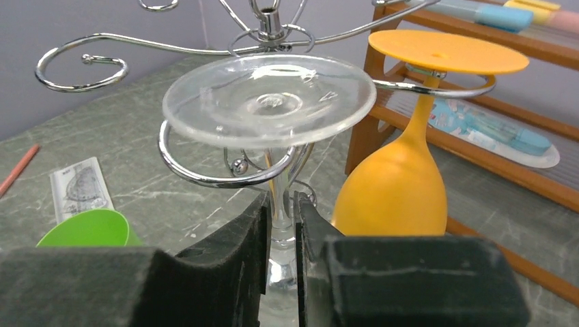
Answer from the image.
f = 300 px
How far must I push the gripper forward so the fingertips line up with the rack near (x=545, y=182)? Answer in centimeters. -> Depth-wise, along the approach, the rack near (x=545, y=182) lies in front of the fingers by 11.1cm.
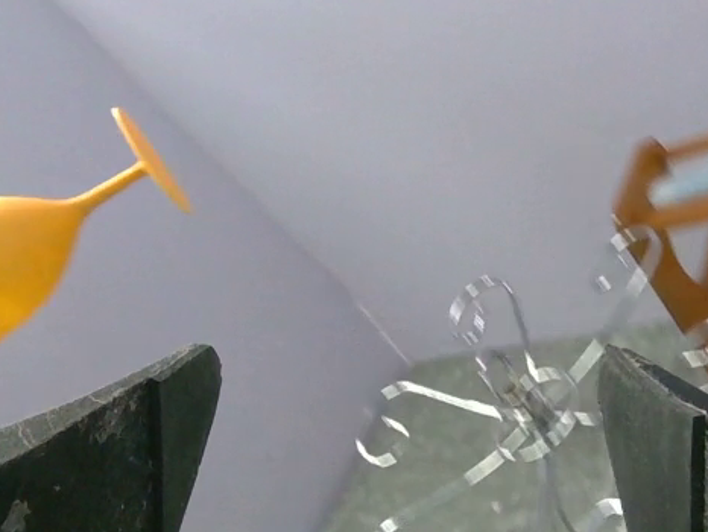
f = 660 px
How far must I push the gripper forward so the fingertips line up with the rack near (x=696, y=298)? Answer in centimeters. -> Depth-wise, along the approach, the rack near (x=696, y=298) lies in front of the fingers by 25.4cm.
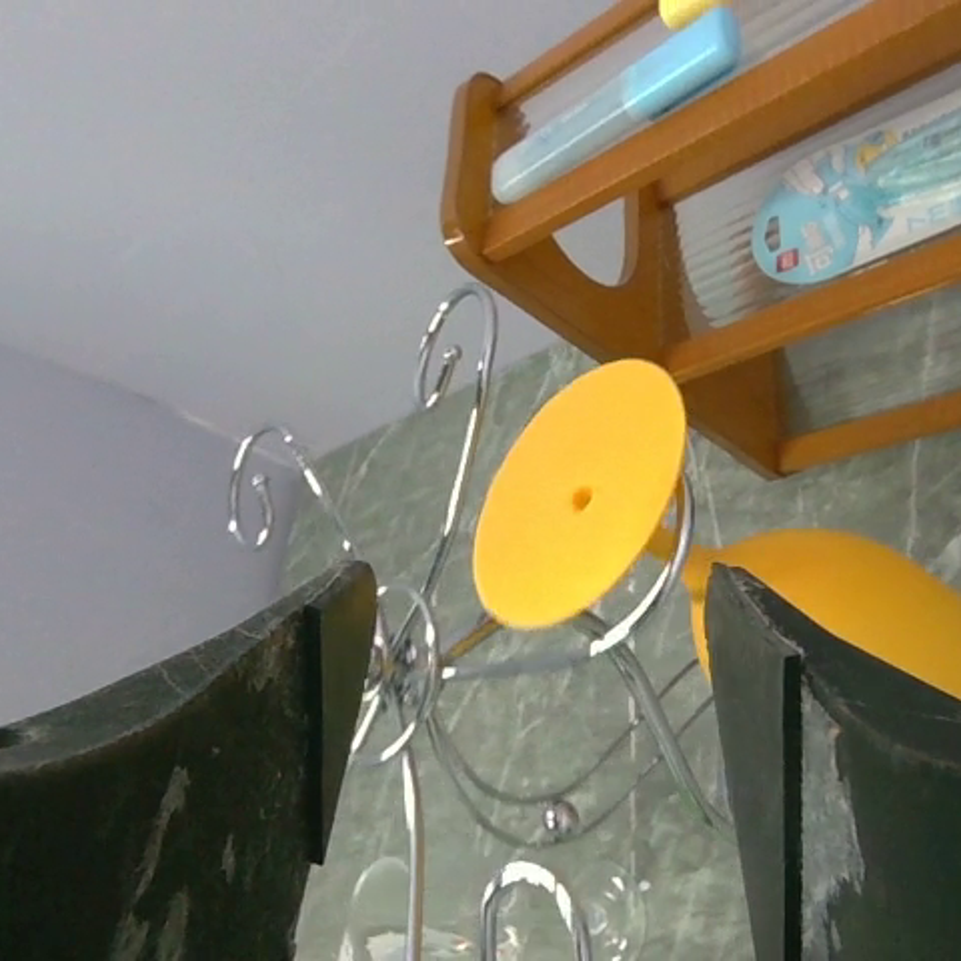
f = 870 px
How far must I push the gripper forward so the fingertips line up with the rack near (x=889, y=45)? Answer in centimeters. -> Depth-wise, along the approach, the rack near (x=889, y=45) lies in front of the fingers by 19.8cm.
